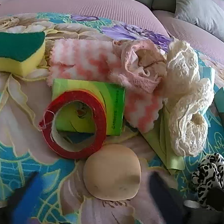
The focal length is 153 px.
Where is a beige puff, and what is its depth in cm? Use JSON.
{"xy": [112, 172], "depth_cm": 12.1}
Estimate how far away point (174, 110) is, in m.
0.111
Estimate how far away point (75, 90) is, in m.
0.110
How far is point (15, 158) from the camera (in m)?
0.126
